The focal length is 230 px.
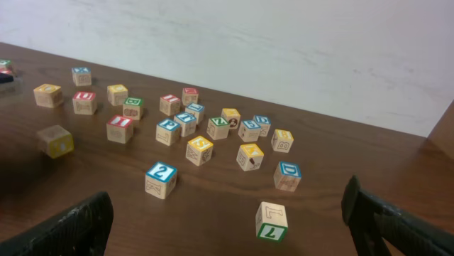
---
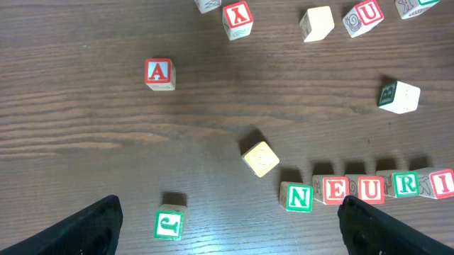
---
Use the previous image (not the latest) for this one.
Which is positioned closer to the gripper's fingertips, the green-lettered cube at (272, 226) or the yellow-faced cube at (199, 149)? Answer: The green-lettered cube
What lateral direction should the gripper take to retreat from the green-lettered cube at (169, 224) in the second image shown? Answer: Right
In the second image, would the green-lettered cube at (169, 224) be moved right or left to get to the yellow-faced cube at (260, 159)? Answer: Right
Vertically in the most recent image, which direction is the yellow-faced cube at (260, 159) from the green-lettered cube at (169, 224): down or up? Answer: Up
